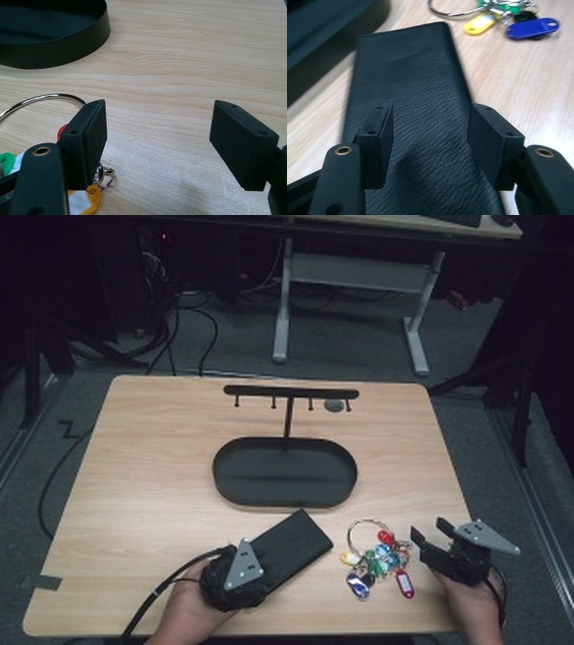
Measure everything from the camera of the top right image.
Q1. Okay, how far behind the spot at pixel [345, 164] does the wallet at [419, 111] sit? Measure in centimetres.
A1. 8.6 centimeters

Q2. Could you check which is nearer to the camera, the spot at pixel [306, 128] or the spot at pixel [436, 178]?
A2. the spot at pixel [436, 178]

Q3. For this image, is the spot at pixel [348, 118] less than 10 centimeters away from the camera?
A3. no

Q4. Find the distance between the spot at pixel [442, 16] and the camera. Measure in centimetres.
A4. 23.4 centimeters

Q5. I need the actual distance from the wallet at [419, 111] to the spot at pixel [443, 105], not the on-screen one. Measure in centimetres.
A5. 1.8 centimeters

